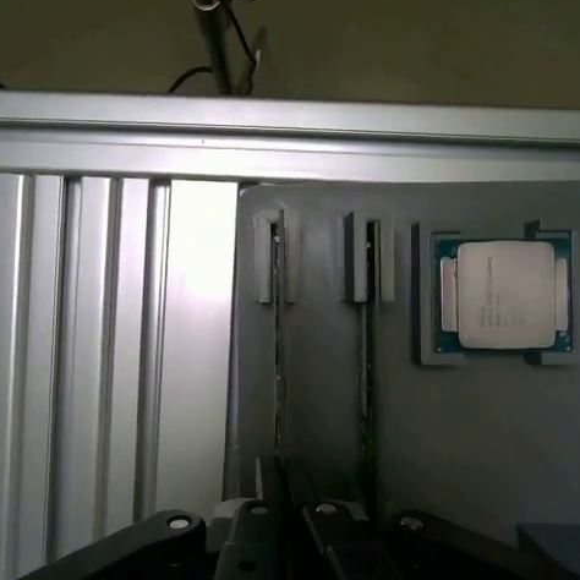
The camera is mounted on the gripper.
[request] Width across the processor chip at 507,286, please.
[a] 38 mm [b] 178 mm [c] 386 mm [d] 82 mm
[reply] [a]
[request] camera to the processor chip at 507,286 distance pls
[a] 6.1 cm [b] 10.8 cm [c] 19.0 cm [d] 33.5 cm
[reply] [c]
